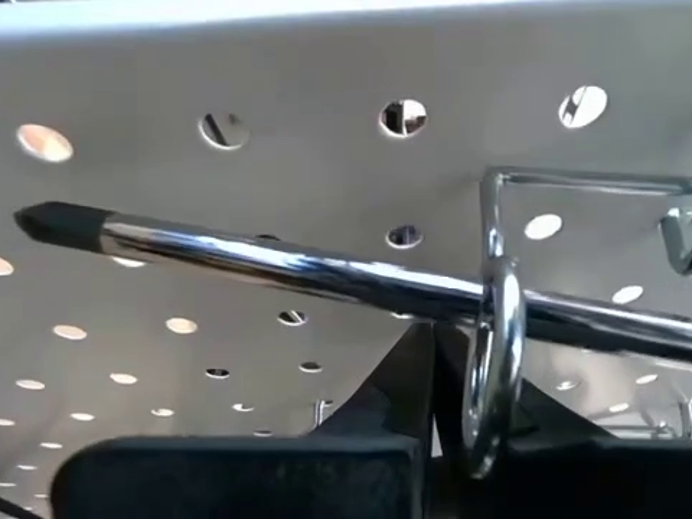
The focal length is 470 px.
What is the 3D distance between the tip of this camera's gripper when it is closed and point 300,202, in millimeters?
46

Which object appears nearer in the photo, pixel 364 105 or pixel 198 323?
pixel 364 105

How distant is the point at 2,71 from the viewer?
0.300 feet

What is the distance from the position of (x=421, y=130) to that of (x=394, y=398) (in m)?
0.06

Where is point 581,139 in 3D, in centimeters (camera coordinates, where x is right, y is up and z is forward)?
(5.1, 2.6, 9.7)

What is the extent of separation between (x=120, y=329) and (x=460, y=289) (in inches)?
4.61

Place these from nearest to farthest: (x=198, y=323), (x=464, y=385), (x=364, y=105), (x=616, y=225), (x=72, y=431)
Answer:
1. (x=464, y=385)
2. (x=364, y=105)
3. (x=616, y=225)
4. (x=198, y=323)
5. (x=72, y=431)

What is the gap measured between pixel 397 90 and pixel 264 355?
105 mm

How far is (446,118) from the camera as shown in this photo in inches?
3.72

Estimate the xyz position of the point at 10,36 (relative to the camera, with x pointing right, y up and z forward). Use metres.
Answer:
(-0.058, 0.038, 0.087)

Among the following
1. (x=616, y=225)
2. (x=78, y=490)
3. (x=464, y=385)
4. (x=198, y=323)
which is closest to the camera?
(x=78, y=490)

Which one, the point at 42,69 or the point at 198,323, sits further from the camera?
the point at 198,323

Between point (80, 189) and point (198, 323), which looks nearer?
point (80, 189)

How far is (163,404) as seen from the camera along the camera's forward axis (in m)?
0.19

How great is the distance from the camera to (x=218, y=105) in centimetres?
9.4

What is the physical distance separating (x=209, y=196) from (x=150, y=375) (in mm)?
92

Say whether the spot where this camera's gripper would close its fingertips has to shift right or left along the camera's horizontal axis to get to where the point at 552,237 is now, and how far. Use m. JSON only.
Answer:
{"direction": "right", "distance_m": 0.033}

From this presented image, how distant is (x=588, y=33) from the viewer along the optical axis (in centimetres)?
8.0

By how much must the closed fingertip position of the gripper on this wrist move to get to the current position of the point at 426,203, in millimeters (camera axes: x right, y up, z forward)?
(-2, 33, 4)

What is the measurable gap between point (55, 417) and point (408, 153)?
0.19 meters

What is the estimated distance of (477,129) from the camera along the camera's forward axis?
0.314 feet

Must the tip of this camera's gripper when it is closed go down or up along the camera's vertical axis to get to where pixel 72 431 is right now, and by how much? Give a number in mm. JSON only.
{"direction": "down", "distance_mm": 54}

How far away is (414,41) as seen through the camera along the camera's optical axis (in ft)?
0.27

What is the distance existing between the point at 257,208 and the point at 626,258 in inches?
3.97

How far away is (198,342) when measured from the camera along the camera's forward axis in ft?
0.52

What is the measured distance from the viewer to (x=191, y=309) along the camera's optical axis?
0.14m

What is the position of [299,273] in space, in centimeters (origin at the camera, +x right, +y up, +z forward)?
(-0.8, -0.2, 8.3)
